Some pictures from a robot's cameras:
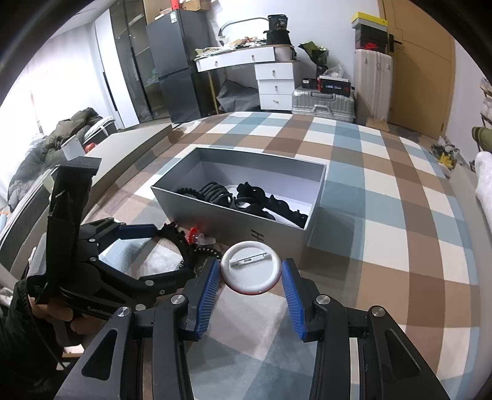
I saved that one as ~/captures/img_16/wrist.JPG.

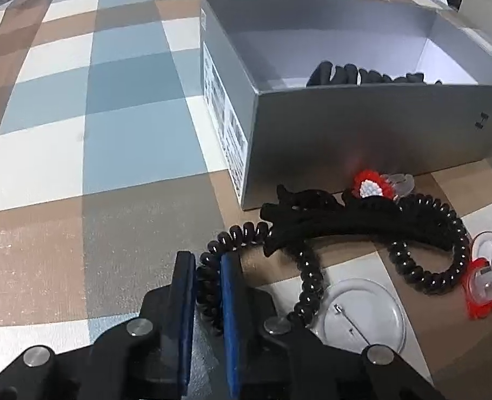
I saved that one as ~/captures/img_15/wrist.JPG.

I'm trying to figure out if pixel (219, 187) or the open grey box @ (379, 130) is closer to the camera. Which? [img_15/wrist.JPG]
the open grey box @ (379, 130)
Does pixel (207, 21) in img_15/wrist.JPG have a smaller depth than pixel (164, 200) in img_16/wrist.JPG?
yes
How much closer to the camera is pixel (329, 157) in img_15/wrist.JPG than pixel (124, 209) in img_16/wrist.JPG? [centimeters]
14.9 cm
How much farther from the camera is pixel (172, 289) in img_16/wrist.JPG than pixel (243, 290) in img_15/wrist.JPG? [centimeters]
4.3 cm
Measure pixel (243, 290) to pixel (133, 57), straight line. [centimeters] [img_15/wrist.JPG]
roughly 20.5 cm
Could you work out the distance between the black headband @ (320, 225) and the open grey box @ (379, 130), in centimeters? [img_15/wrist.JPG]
roughly 4.8 cm
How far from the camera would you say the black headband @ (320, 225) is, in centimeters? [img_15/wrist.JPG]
roughly 13.6 cm
